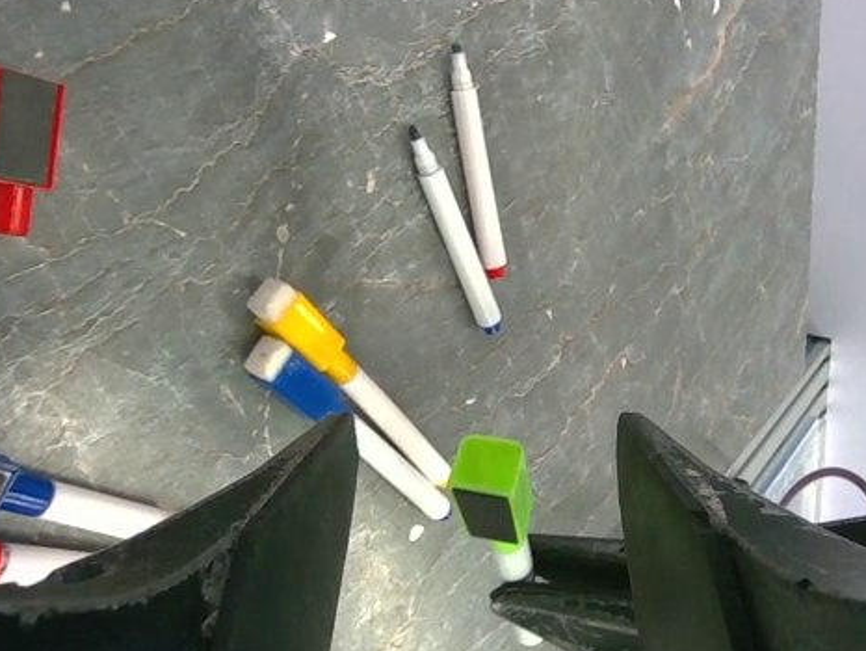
the white pen seen at (432, 177) L-R distance from jaws ... 18 mm to the left
the red cap seen at (6, 205) L-R distance from jaws ... 99 mm to the left
fingertip plane to the red cap seen at (6, 205) ... 36 mm
the white pen seen at (432, 177) offset from the gripper tips along pointing direction ... 116 mm
